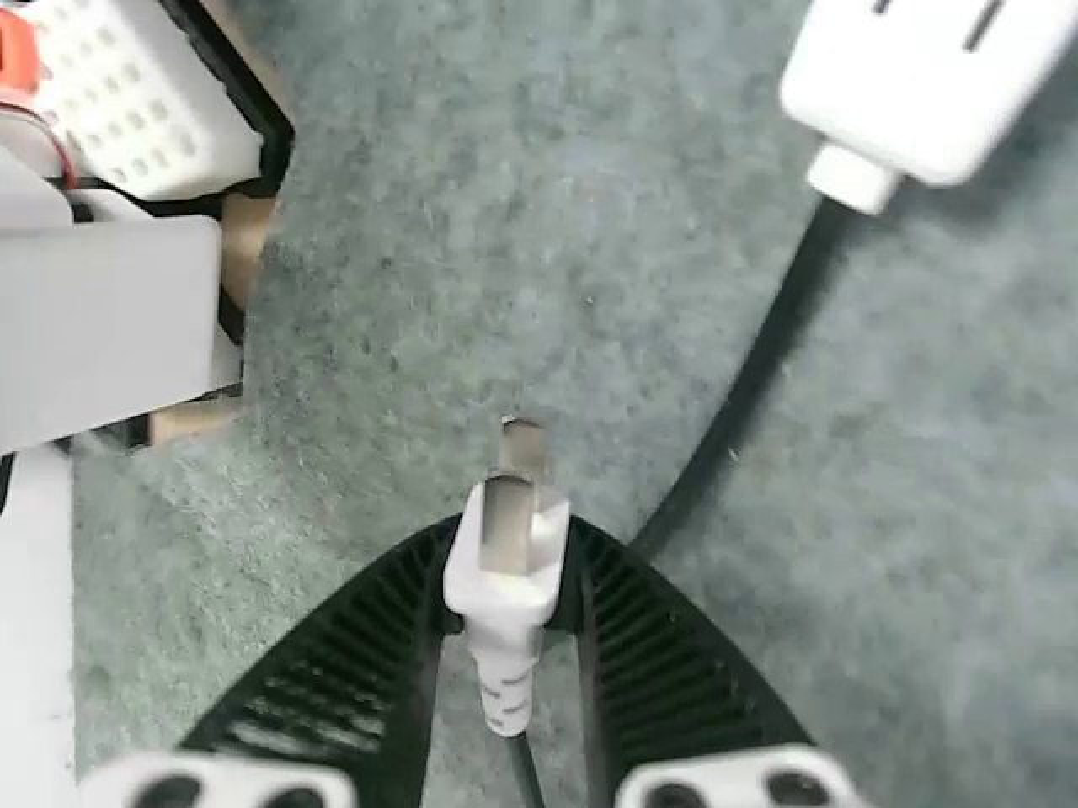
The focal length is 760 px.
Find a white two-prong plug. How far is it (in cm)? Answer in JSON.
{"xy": [507, 556], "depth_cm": 11.2}
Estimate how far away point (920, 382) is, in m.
0.125
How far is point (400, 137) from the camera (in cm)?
15.8
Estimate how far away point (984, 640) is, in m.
0.131
